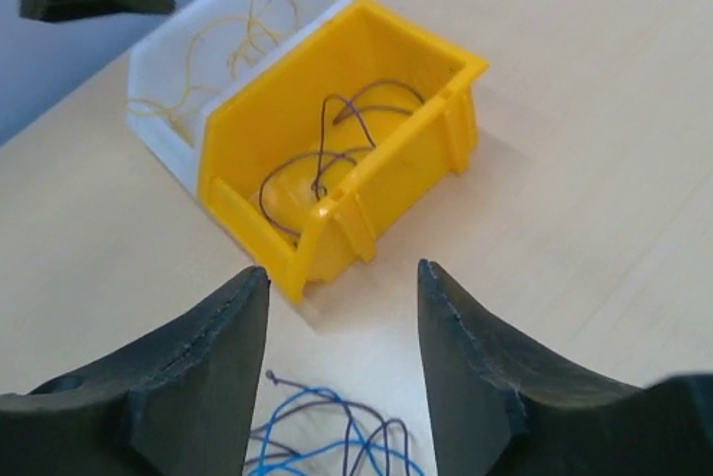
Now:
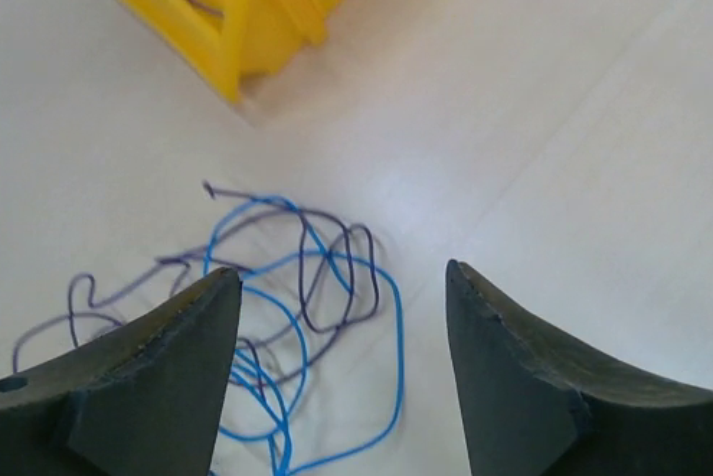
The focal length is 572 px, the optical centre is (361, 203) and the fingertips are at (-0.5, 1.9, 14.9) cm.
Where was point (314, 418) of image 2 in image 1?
out of view
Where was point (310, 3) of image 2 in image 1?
[366, 231]
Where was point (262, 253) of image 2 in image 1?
[308, 438]
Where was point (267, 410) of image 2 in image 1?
out of view
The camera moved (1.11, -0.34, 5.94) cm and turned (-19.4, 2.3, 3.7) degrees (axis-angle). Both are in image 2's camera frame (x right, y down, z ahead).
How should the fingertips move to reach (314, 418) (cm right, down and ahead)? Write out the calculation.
In image 1: out of view, so can't triangulate
Estimated depth ≈ 25.9 cm
Right of the camera = (x - centre x) · depth / focal length = (314 - 361) · 25.9 / 572 = -2.1 cm
Down from the camera = (y - centre y) · depth / focal length = (418 - 203) · 25.9 / 572 = 9.7 cm
Offset = (right, down, depth) - fingertips = (-2.1, 9.7, 25.9) - (-0.5, 1.9, 14.9) = (-1.6, 7.8, 11.0) cm
Between the fingers? no
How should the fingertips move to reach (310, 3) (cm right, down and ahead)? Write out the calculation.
In image 1: (366, 231)
Lens distortion: small
Without the rotation = (366, 231) rotated by (19.4, -2.3, -3.7) degrees = (338, 33)
Parallax in y = 33 - 3 = 30 px
Pixels from centre = 33 - 203 = -170 px
Depth = (focal length · move down - pixels from centre · move ahead) / parallax = (572 · (-0.34) - (-170) · 5.94) / 30 = (-194.48 - (-1009.8)) / 30 = 815.32 / 30 = 27.2 cm
Right of the camera = (x - centre x) · depth / focal length = (310 - 361) · 27.2 / 572 = -2.4 cm
Down from the camera = (y - centre y) · depth / focal length = (3 - 203) · 27.2 / 572 = -9.5 cm
Offset = (right, down, depth) - fingertips = (-2.4, -9.5, 27.2) - (-0.5, 1.9, 14.9) = (-1.9, -11.4, 12.3) cm
Between the fingers? no
